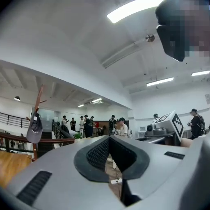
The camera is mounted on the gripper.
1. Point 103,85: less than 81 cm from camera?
no
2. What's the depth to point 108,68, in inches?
about 92.5 in
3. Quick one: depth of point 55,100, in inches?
about 185.0 in
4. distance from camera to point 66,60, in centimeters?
about 118.8 cm
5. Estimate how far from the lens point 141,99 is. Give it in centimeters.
about 338.3 cm
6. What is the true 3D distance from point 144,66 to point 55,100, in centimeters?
about 665.3 cm
